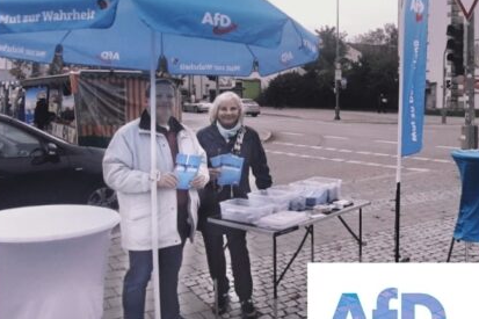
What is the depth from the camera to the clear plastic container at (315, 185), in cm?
403.5
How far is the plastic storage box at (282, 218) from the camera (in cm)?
329.4
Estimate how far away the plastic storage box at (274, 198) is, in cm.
365.6
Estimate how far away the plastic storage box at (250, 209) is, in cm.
339.8
